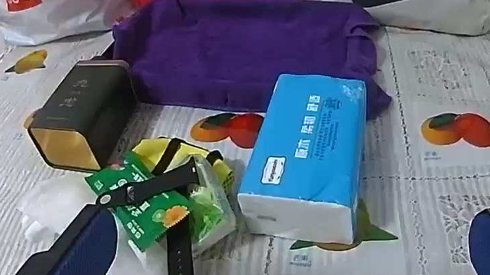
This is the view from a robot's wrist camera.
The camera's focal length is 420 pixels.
Against the purple towel at (245, 50), is the blue tissue pack at (306, 158) down or up in the picture?
=> down
For the dark tin at (83, 124), the stationary target, which direction must the blue tissue pack at (306, 158) be moved horizontally in the image?
=> left
Relative to the dark tin at (83, 124), where is the purple towel at (245, 50) along the camera's left/right, up/down and forward/back axes? Measure in mm.
=> 141 millimeters to the right / 88 millimeters up / 191 millimeters forward
If the blue tissue pack at (306, 158) stays put, does the purple towel at (245, 50) need a nudge closer to the camera or farther from the camera to meet it?
=> closer
if the fingers only open to 50 millimeters, is the blue tissue pack at (306, 158) narrow enough for them?
=> nope
